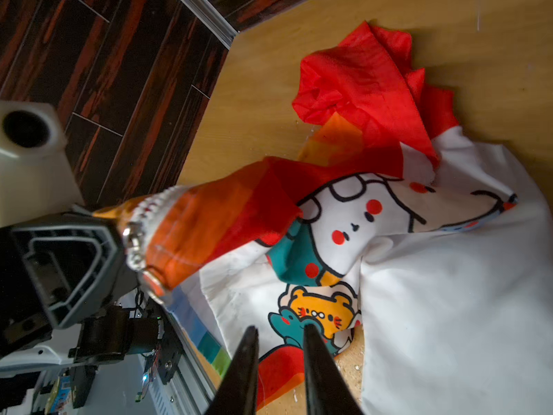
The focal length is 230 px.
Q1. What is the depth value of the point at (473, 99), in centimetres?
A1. 23.8

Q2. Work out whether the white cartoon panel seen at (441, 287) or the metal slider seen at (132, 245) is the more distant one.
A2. white cartoon panel

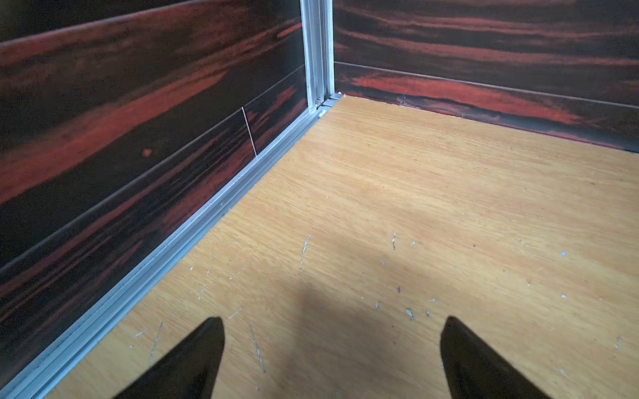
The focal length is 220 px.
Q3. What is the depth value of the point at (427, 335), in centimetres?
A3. 16.5

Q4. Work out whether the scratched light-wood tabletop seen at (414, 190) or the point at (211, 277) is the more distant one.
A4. scratched light-wood tabletop seen at (414, 190)

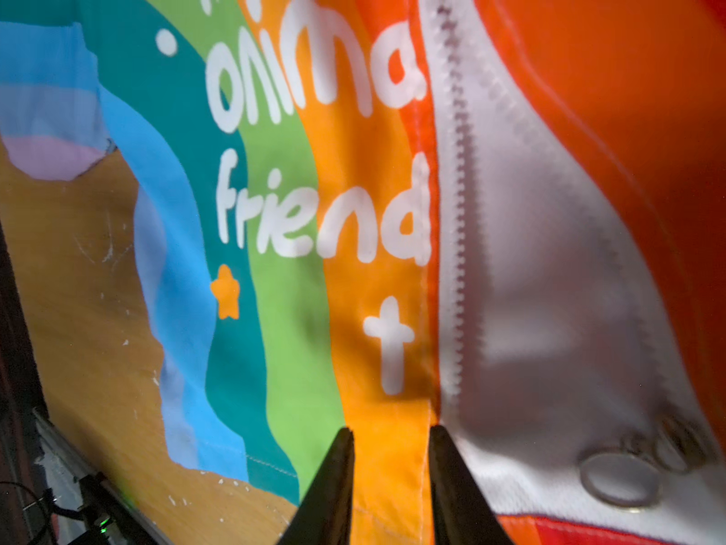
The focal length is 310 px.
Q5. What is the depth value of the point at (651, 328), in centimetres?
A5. 6.9

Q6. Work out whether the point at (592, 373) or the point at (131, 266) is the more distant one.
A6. point at (131, 266)

